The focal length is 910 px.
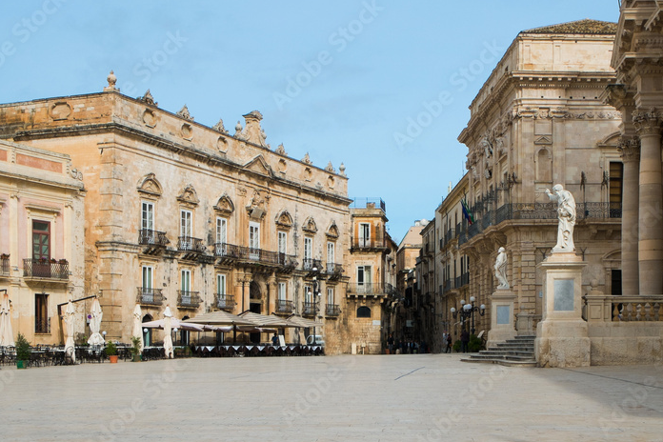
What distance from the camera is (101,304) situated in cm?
4499

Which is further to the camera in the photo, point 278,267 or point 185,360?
point 278,267

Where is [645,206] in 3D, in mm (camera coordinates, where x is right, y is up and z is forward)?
(9427, 449, 26812)

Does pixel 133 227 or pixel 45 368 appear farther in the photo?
pixel 133 227

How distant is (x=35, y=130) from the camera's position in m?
47.8

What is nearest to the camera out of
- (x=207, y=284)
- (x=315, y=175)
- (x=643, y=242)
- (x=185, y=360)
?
(x=643, y=242)

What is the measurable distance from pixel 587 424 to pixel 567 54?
34308 mm

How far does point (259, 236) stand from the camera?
5917cm

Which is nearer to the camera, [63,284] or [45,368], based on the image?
[45,368]

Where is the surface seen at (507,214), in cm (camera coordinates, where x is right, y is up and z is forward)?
(803, 29, 4113)

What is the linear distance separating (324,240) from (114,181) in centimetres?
2353

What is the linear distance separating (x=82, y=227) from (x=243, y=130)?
18594 mm

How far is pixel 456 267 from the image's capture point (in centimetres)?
6248

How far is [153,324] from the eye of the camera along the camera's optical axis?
139 ft

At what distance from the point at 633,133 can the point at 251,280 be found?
107 feet

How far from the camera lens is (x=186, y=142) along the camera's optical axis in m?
52.2

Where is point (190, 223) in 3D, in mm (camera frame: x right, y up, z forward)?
(-8021, -146, 52149)

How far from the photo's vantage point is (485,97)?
156 ft

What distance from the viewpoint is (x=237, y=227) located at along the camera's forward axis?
5665 cm

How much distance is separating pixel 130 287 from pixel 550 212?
832 inches

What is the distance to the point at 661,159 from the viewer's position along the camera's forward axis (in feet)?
92.0

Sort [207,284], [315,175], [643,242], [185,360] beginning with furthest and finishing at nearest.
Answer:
[315,175] → [207,284] → [185,360] → [643,242]

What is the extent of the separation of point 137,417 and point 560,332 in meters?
12.4
